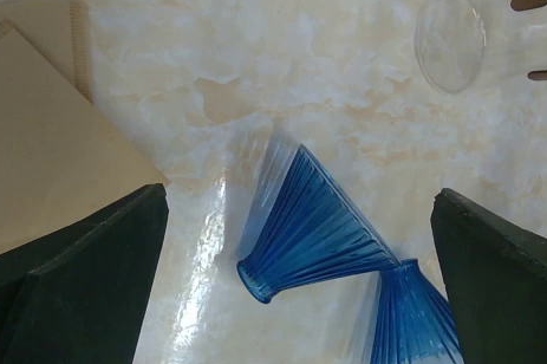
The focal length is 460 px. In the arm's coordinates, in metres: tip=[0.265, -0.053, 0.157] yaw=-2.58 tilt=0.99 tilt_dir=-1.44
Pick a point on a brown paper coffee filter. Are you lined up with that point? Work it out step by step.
Brown paper coffee filter: at (15, 157)
Going straight down, the gripper lands at: (167, 173)
Error right in the image ~ -0.078 m
Error up in the image ~ 0.011 m
Image right, in the arm's axes = (cos(yaw), sin(yaw)) = (cos(-2.58), sin(-2.58)) = (-0.846, -0.533)
Image up, in the arm's axes = (-sin(yaw), cos(yaw)) = (0.533, -0.846)
Move = error right * image right + error up * image up = -0.078 * (-0.846, -0.533) + 0.011 * (0.533, -0.846) = (0.072, 0.032) m
New position = tip + move = (0.265, -0.053) + (0.072, 0.032) = (0.337, -0.021) m
Distance to move = sqrt(0.072**2 + 0.032**2) = 0.079 m
Lined up (within 0.02 m)? 0.079 >= 0.02, so no
